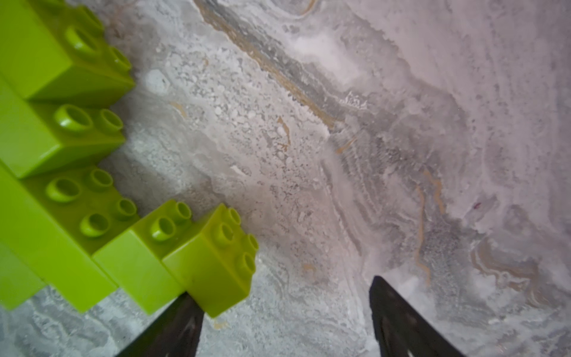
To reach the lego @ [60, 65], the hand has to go left.
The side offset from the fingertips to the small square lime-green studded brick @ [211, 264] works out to 28mm left.
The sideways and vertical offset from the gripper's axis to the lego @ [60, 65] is 73mm left and 88mm up.
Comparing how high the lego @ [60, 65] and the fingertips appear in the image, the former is higher.
